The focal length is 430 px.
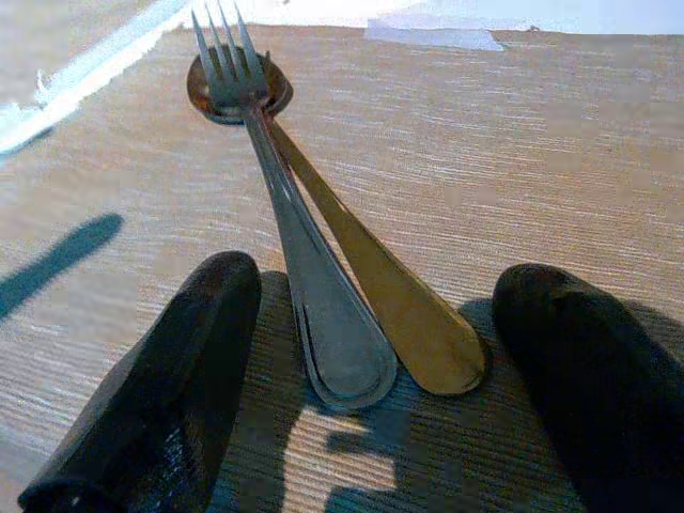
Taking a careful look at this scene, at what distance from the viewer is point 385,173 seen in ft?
0.457

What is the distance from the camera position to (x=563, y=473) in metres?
0.079

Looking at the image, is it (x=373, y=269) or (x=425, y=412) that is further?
(x=373, y=269)

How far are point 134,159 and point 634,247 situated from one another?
0.168m

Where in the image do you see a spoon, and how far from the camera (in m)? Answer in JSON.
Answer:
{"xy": [369, 271], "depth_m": 0.115}

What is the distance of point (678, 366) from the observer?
2.47 inches

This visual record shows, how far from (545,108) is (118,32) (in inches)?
9.97

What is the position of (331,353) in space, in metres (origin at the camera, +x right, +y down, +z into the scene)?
(-0.002, 0.023, 0.100)

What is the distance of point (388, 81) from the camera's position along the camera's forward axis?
17.6cm

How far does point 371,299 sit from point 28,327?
0.312 ft

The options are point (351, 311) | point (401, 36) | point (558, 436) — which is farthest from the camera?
point (401, 36)

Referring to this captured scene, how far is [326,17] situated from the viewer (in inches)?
9.07

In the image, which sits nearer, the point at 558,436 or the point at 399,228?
the point at 558,436

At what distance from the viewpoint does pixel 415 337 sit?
0.101 m

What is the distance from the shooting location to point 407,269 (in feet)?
0.373

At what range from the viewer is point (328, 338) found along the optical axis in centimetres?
10.3

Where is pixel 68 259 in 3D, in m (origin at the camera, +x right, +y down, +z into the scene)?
(-0.085, 0.002, 0.134)

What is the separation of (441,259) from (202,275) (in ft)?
0.203
